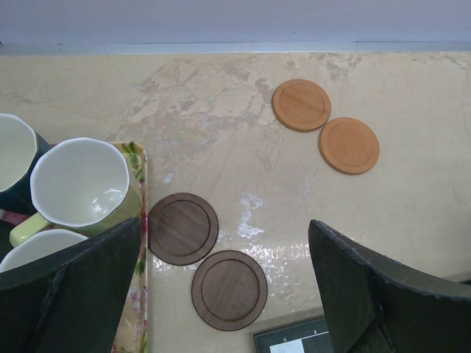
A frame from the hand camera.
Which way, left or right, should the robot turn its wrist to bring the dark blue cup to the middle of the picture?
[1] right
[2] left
[2] left
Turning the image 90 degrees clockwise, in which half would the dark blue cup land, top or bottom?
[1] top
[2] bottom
[1] top
